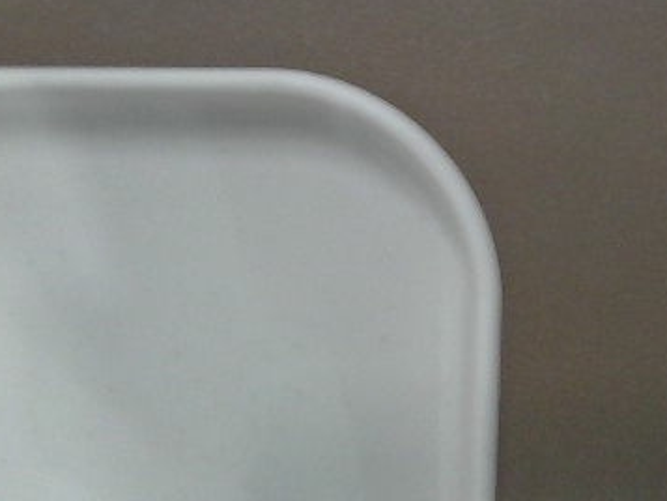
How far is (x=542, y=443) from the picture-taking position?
0.559 feet

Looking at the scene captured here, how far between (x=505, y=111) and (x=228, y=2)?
5.5 cm

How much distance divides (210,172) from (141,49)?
27mm

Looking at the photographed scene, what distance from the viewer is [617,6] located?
149 millimetres

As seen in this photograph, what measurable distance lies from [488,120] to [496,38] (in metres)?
0.01

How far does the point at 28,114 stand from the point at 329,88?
0.06 metres

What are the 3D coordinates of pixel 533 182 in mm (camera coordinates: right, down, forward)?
(37, -13, 158)

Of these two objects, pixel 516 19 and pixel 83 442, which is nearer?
pixel 516 19

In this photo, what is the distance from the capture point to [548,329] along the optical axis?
0.540ft

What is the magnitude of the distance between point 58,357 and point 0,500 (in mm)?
31

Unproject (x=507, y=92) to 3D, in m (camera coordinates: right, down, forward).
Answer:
(0.032, -0.029, 0.155)

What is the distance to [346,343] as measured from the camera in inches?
6.42

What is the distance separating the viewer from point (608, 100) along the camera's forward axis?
153 millimetres

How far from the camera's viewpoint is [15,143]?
0.546 ft

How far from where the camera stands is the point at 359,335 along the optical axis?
0.533 feet

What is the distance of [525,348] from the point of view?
0.17 m

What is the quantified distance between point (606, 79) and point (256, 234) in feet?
0.23

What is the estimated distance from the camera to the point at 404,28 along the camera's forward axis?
15.5 cm

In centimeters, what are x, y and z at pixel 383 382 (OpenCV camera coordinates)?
(1.0, 2.5, 16.3)
